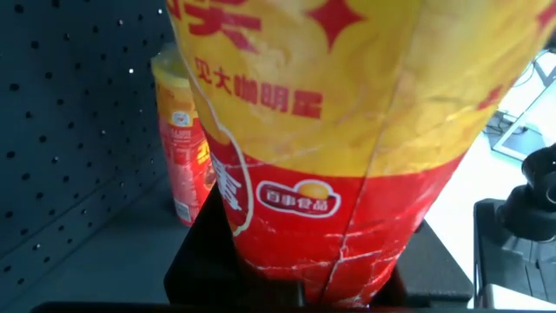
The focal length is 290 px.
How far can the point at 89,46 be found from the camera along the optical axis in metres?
0.252

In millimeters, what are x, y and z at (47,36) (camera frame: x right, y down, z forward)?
(-179, -95, 221)

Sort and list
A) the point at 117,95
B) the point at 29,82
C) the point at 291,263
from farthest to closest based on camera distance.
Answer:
the point at 117,95 > the point at 29,82 > the point at 291,263

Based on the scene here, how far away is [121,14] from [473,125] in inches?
12.47

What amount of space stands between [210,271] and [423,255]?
55mm

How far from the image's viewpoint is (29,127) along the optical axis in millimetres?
233

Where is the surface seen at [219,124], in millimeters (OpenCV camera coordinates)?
(-10, -6, 49)

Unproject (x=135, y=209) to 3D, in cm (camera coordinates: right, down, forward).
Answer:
(-18.2, 6.3, 36.4)

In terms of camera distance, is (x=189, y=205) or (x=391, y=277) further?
(x=189, y=205)

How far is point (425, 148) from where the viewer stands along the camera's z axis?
44mm

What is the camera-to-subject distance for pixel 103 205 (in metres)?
0.330

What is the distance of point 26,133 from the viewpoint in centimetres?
23.2

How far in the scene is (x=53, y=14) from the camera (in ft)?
0.720

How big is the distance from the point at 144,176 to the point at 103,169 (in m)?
0.063

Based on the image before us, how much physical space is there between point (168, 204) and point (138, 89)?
0.151 metres

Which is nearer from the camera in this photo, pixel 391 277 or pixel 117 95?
pixel 391 277

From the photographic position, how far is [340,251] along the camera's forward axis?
2.32 inches

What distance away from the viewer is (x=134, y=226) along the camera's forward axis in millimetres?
347

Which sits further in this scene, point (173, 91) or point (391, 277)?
point (173, 91)

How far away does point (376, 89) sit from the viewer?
3.7cm

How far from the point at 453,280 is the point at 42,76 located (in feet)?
0.966

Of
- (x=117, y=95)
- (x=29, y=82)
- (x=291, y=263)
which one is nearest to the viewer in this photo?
(x=291, y=263)

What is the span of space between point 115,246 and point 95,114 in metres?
0.149
